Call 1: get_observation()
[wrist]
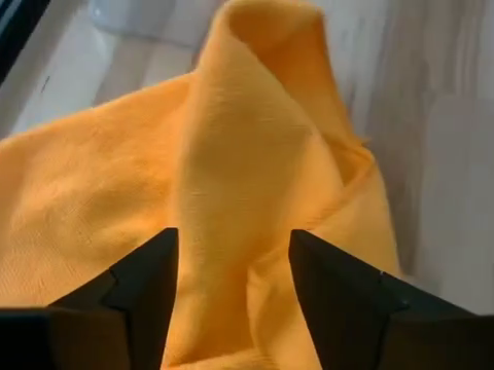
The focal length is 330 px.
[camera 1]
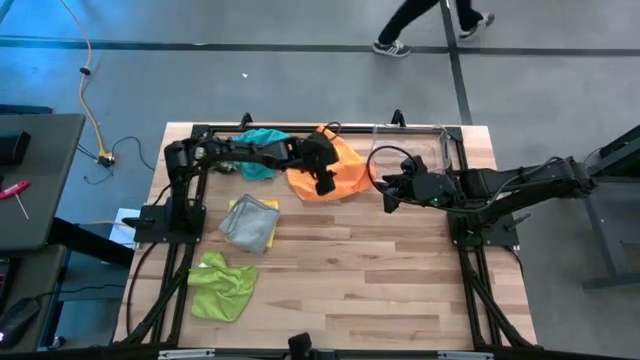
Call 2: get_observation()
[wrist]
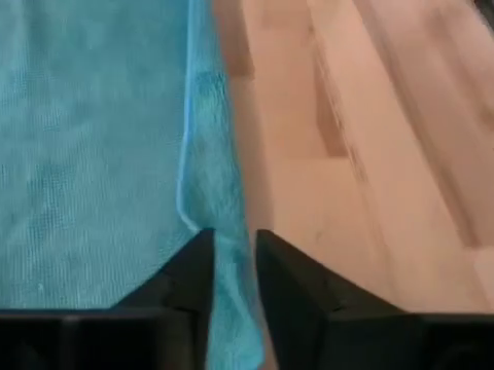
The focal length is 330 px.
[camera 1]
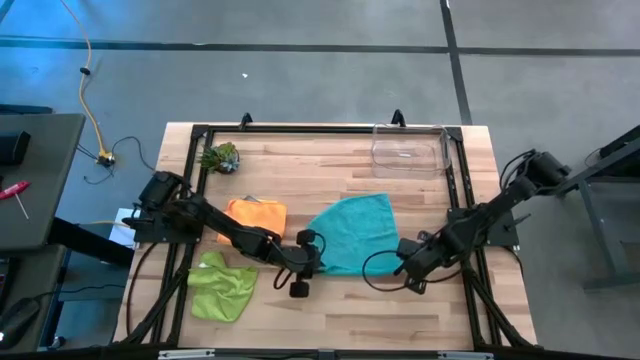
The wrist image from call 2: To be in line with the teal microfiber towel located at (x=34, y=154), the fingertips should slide 4.1 inches to the left.
